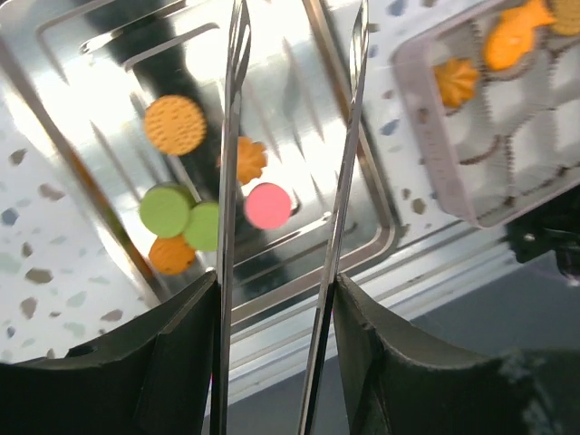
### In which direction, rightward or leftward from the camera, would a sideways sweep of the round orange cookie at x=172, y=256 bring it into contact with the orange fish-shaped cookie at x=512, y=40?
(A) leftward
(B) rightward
B

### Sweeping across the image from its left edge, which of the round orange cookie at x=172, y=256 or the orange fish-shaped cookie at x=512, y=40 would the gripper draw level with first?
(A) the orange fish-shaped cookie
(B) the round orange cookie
B

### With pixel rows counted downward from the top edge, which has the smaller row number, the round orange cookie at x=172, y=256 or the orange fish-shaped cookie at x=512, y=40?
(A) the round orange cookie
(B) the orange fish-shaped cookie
B

